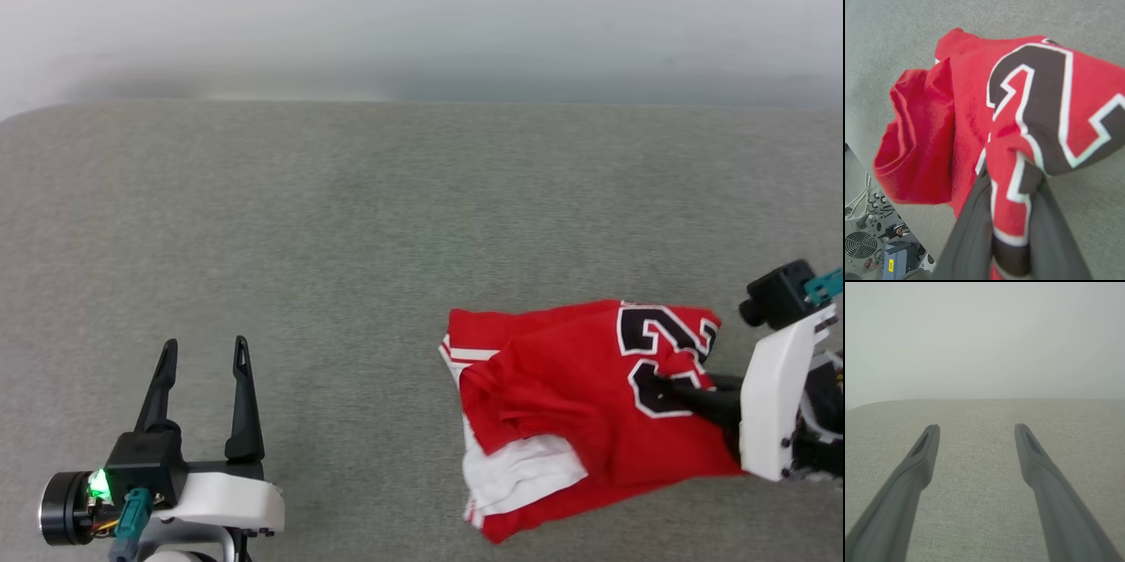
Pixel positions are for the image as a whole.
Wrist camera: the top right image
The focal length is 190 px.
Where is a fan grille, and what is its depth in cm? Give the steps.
Pixel: (859, 245)
Opposite edges: (859, 231), (859, 258)
Apparent span = 258 - 231 = 27 px
Real span ≈ 8.0 cm
Distance = focal length · real span / apparent span = 190 · 8.0 / 27 = 56.3 cm
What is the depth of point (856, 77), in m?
0.34
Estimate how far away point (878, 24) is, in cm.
33.8
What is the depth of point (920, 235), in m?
0.22
